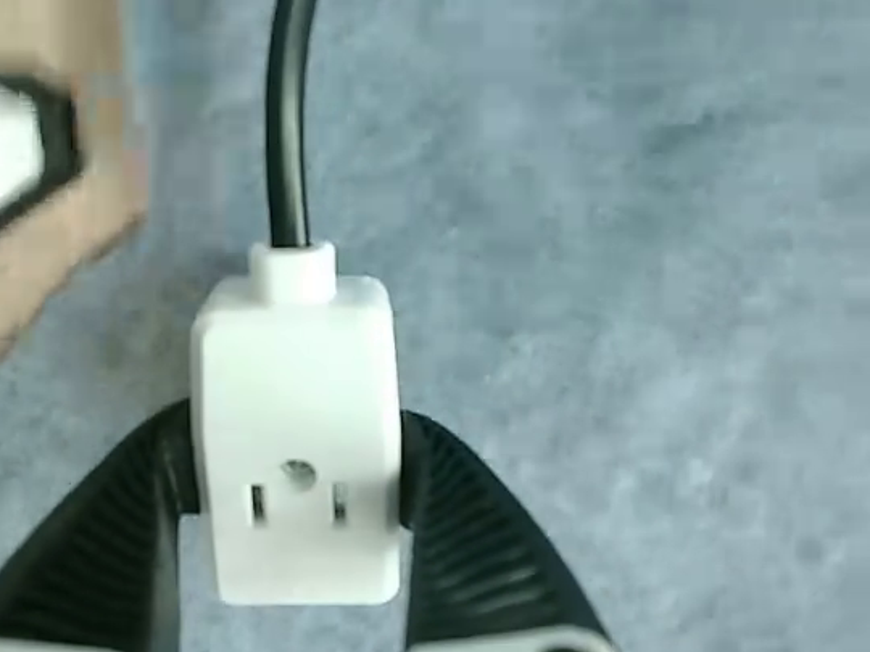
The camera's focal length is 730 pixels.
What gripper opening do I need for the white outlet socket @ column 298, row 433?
To fit around the white outlet socket @ column 298, row 433, the fingers should spread 3.2 centimeters.
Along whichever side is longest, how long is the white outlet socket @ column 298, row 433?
At its longest, the white outlet socket @ column 298, row 433 measures roughly 5.7 centimeters.
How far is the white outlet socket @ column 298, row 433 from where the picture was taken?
The distance between the lens and the white outlet socket @ column 298, row 433 is 11.0 centimeters.
